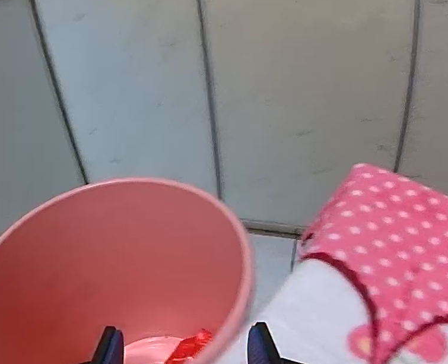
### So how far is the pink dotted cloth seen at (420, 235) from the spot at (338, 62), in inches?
Around 18.3 in

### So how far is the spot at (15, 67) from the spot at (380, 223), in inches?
Around 29.2 in

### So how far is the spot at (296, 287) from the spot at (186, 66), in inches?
Around 23.2 in

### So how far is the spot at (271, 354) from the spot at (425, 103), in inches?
Around 26.9 in

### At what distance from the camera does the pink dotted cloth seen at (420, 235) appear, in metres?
Around 0.255 m

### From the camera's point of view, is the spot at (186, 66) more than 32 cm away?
Yep

